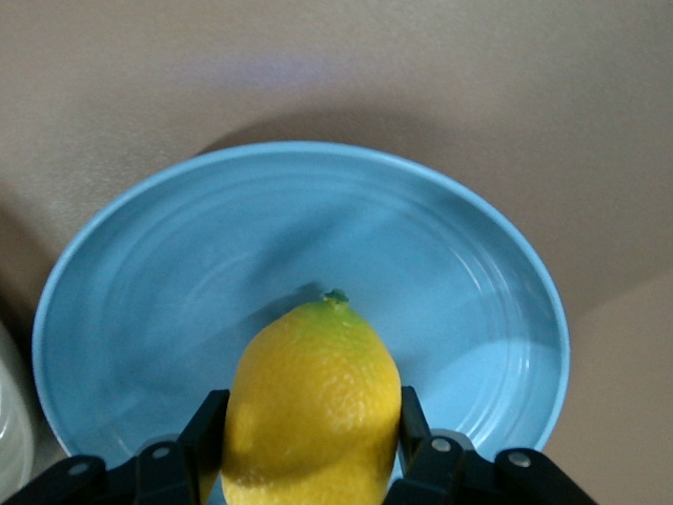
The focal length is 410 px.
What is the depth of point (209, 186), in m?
0.14
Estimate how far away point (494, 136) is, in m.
0.15
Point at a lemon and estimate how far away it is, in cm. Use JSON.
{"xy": [311, 421], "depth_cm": 11.7}
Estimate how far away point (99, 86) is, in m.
0.14
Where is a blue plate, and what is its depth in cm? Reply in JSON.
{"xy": [237, 236], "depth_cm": 15.2}
